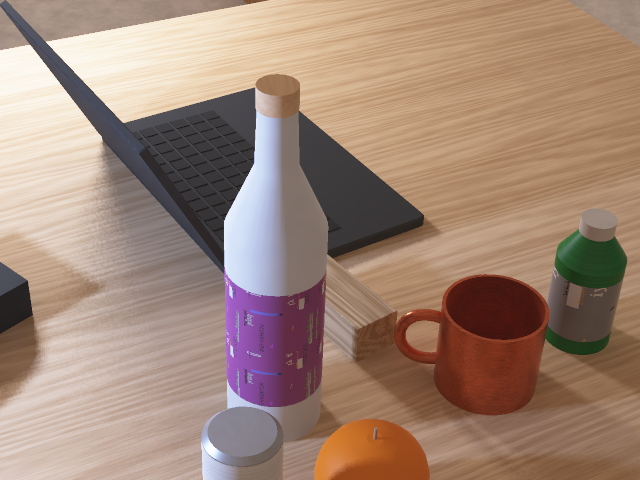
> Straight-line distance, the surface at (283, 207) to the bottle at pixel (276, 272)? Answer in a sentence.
Measured in 3D, the distance from the surface at (283, 207) to the bottle at pixel (276, 272) is 0.049 metres.
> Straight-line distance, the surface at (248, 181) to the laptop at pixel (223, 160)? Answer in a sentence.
Measured in 3D, the distance from the surface at (248, 181) to the laptop at pixel (223, 160) is 0.424 metres.
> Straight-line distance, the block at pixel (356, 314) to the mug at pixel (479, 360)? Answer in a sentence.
Measured in 3D, the distance from the block at pixel (356, 314) to the mug at pixel (479, 360) is 0.124 metres.
